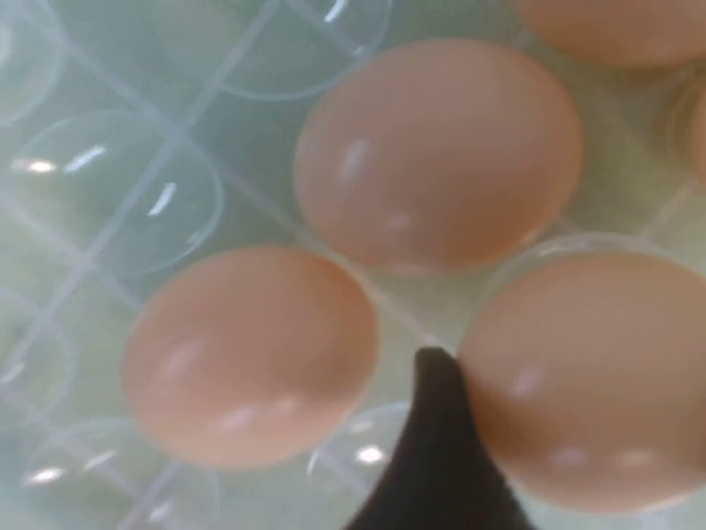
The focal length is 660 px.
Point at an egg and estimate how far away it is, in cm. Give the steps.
Location: (439, 159)
Endpoints: (296, 156), (583, 156)
Span in the image = 583 - 296 = 287 px
Real span: about 5.3 cm
Depth = focal length * real span / span in the image = 660 * 5.3 / 287 = 12.2 cm
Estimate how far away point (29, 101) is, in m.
0.159
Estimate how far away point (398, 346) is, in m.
0.157
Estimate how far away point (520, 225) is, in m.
0.117
